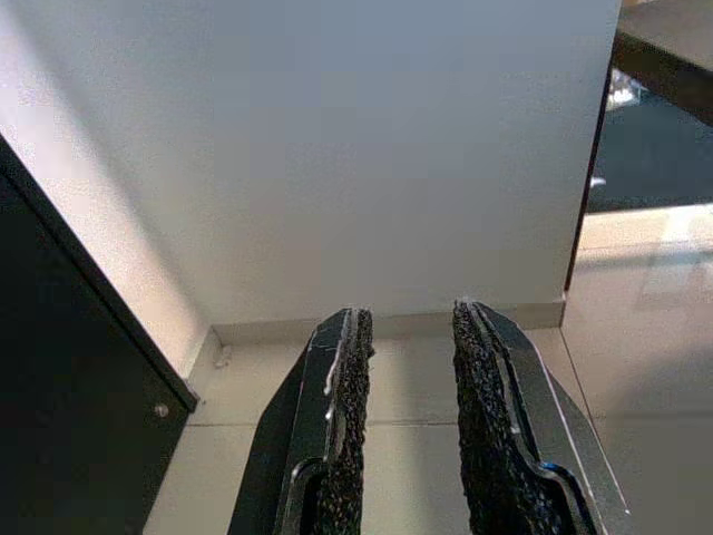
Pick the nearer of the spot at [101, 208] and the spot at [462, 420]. spot at [462, 420]
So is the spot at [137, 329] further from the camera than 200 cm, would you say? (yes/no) no
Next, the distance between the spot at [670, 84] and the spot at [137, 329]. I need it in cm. 102.6
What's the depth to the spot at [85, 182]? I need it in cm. 83.3
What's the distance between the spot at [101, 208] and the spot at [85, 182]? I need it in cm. 5.7
